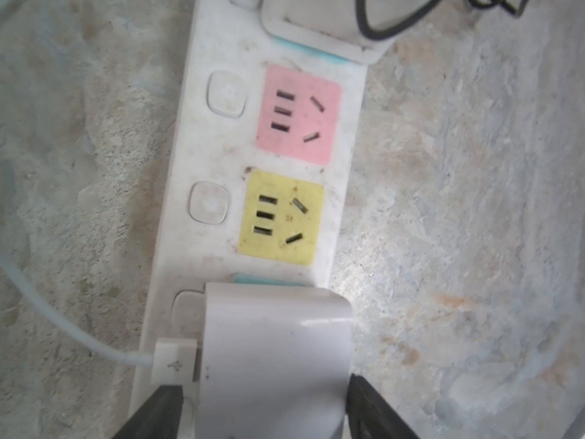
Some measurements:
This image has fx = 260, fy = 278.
**Question:** Left or right: where is the power strip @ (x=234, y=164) relative to the jaws?
**Answer:** Left.

**Question:** in the cam frame, jaws up or down toward the power strip
**Answer:** Up.

**Question:** Does the TCP fall short of the power strip after 100 mm along its heading? (Y/N)
**Answer:** N.

